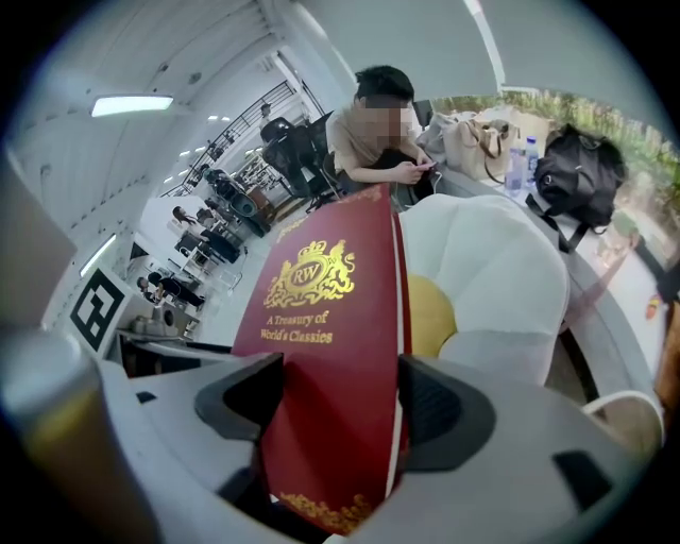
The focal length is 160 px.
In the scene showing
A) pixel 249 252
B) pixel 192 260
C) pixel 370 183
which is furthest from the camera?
pixel 192 260

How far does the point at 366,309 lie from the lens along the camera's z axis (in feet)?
0.34

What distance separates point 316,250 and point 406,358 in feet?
0.36

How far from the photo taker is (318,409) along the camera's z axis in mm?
86

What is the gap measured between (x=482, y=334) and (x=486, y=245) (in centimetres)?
23.9

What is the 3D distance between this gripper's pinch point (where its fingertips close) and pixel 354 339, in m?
0.02

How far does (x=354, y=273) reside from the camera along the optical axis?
116mm

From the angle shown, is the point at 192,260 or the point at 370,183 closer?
the point at 370,183

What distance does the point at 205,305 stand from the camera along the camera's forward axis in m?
2.40

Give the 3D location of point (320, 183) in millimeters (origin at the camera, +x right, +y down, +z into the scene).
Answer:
(-232, -925, 1512)

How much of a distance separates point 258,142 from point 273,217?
410.6 centimetres

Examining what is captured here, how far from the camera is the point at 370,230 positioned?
12.5 centimetres

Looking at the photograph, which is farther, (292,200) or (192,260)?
(192,260)

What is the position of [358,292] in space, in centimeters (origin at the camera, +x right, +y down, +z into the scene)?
(1.1, 1.3, 10.9)

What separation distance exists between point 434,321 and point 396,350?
0.51 meters

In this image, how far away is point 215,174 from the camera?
1745 millimetres

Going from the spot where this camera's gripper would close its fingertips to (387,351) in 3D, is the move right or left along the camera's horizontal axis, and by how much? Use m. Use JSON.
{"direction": "right", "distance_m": 0.033}

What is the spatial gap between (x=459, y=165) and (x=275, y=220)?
107.44 inches

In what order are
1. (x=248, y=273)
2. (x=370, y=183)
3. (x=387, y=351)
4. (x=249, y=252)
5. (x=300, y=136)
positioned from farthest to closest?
(x=249, y=252) → (x=248, y=273) → (x=300, y=136) → (x=370, y=183) → (x=387, y=351)

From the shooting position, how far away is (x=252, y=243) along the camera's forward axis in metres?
2.71

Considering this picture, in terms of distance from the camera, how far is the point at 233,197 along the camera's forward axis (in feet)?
6.54

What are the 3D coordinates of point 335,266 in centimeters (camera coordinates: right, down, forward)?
(-0.6, -0.6, 12.5)

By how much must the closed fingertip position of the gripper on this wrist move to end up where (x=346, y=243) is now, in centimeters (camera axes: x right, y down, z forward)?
(1.0, -7.7, 2.3)

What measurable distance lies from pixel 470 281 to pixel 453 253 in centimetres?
11.5

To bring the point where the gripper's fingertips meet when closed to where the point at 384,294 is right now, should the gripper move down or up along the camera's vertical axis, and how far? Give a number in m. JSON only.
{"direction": "up", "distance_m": 0.039}

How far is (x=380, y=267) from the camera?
0.365 feet

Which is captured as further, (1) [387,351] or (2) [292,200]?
(2) [292,200]
